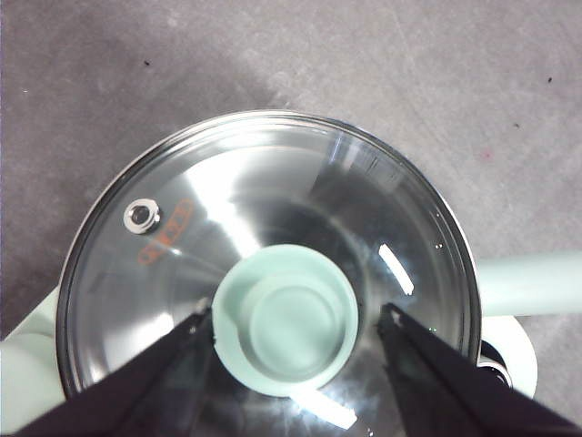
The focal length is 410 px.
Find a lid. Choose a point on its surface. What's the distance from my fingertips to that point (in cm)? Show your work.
Where the fingertips would meet: pixel (301, 318), depth: about 12.3 cm
Lid: pixel (297, 199), depth: about 15.5 cm
Ahead = object depth - fingertip depth = 15.5 - 12.3 = 3.2 cm
Right of the fingertips: about -0.1 cm
Down from the fingertips: about -3.7 cm
Total distance = sqrt(ahead^2 + right^2 + down^2) = sqrt(3.2^2 + (-0.1)^2 + (-3.7)^2) = 4.9 cm
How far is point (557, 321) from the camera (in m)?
0.321
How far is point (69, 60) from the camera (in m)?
0.301
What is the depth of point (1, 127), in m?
0.290
